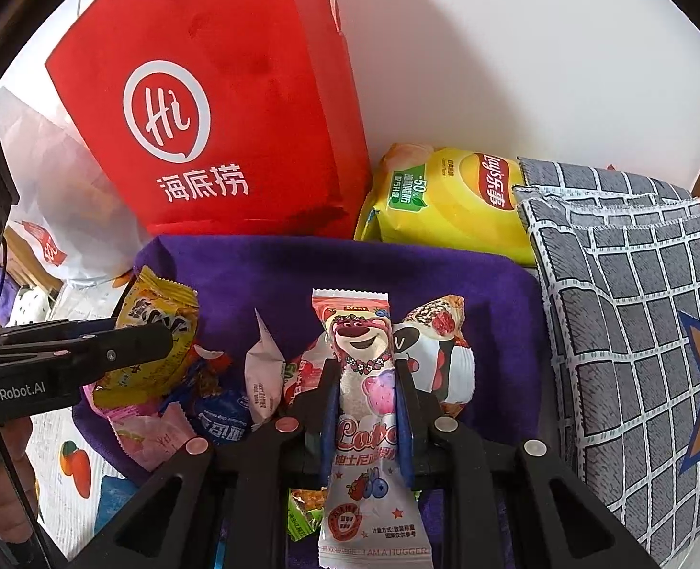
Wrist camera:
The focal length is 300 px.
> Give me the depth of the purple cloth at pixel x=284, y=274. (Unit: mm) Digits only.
230
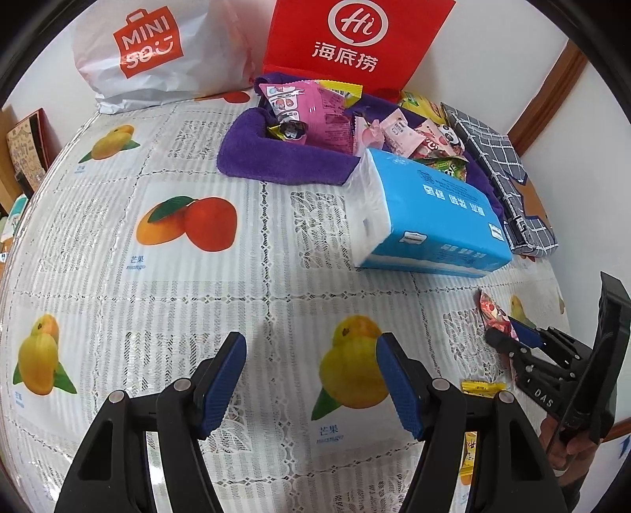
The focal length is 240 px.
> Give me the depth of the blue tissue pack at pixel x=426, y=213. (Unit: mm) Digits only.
150
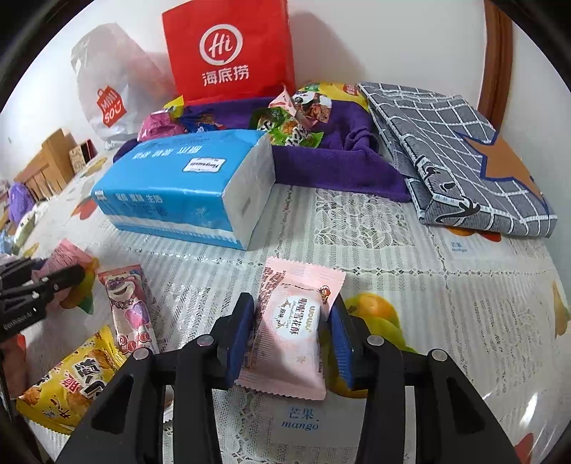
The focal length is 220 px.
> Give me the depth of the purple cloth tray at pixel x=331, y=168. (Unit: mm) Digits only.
180
